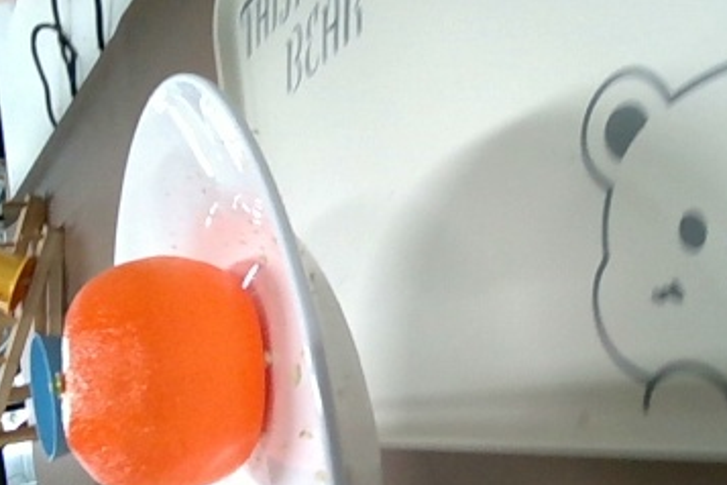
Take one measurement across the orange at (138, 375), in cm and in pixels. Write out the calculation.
Physical size ≈ 5.6 cm
Opposite edges: (66, 375), (265, 375)
Size in the image = 265 - 66 = 199 px
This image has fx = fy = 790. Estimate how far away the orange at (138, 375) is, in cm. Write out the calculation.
Distance from the camera = focal length × physical size / size in the image = 790 × 5.6 / 199 = 22.2 cm
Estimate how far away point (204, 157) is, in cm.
23.8
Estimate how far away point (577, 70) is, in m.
0.249
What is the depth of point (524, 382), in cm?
27.9
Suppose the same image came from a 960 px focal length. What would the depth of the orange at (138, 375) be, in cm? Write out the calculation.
Distance from the camera = focal length × physical size / size in the image = 960 × 5.6 / 199 = 27.0 cm
